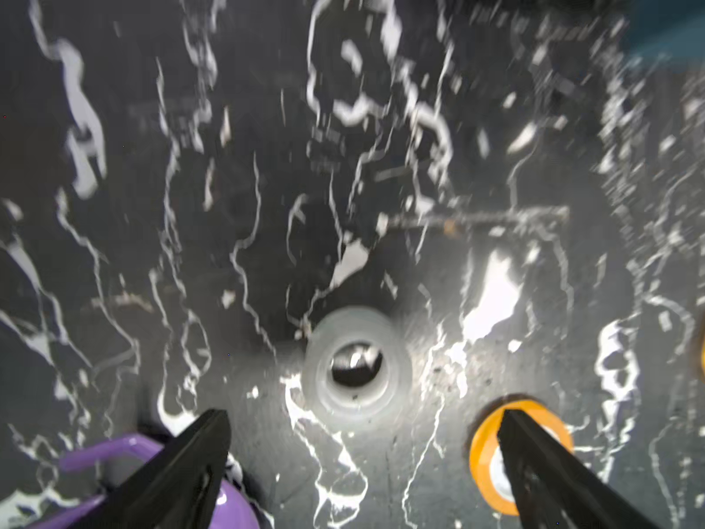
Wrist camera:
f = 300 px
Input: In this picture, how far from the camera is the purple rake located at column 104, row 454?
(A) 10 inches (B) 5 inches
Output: B
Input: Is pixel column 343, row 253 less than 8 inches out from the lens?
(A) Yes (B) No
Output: A
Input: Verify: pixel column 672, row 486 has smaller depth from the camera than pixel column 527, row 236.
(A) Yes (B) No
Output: B
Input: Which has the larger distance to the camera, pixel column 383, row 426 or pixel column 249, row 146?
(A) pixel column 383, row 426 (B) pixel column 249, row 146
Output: A
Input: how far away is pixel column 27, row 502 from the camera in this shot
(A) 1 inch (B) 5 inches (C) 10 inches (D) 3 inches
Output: B
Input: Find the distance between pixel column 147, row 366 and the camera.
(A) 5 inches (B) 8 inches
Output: A
